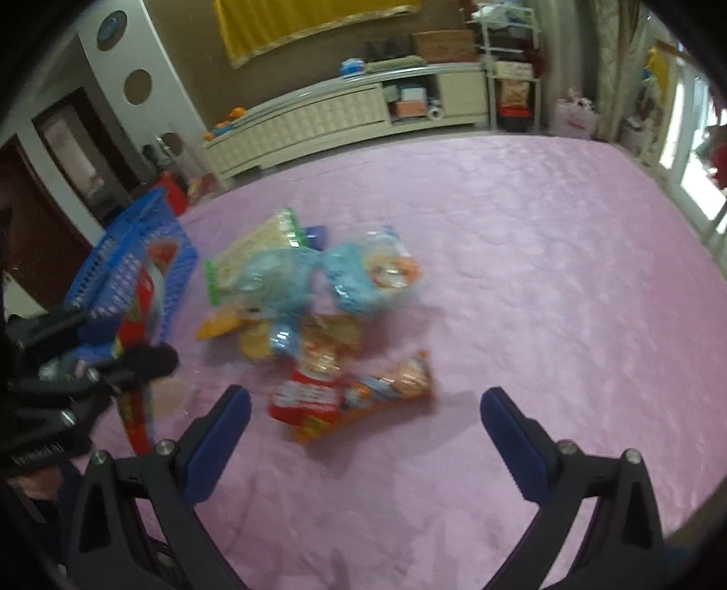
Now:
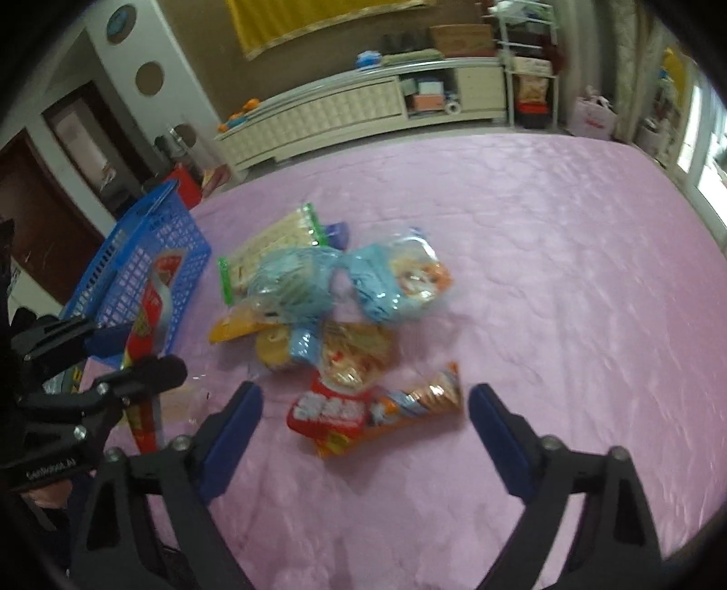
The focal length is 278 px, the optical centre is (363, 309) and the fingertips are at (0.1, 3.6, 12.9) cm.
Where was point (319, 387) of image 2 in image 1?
[298, 376]
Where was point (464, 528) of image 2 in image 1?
[442, 511]
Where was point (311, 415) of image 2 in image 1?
[290, 402]
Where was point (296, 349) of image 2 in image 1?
[276, 342]
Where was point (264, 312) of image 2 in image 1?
[246, 309]
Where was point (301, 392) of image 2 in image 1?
[281, 381]
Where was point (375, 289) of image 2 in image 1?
[349, 284]
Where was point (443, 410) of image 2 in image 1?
[415, 395]
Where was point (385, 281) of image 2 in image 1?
[359, 276]
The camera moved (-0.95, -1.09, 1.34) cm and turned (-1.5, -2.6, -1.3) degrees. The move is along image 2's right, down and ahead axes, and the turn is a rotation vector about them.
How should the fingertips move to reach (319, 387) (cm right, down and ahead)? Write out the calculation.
In image 1: (298, 376)
Lens distortion: small
With the camera's turn undone = (298, 376) rotated by (1.5, 2.6, 1.3) degrees = (310, 366)
Shift in y = 366 - 387 = -21 px
Pixels from centre = 366 - 309 = 57 px
Depth = (focal length * move down - pixels from centre * move ahead) / shift = (278 * (-1.09) - 57 * 1.34) / (-21) = (-303.02 - 76.38) / (-21) = -379.4 / (-21) = 18.1 cm
Right of the camera ~ -3.0 cm
Down from the camera ~ 5.2 cm
Offset = (right, down, depth) - fingertips = (-3.0, 5.2, 18.1) - (0.1, 3.6, 12.9) = (-3.1, 1.6, 5.2) cm
If I closed now, would that point be between the fingertips? no
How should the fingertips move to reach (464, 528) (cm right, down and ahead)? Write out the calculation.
In image 1: (442, 511)
Lens distortion: too large to triangulate
Estimated depth ~ 12.4 cm
Right of the camera ~ 6.2 cm
Down from the camera ~ 13.5 cm
Offset = (right, down, depth) - fingertips = (6.2, 13.5, 12.4) - (0.1, 3.6, 12.9) = (6.1, 9.9, -0.5) cm
If I closed now, would that point be between the fingertips? no
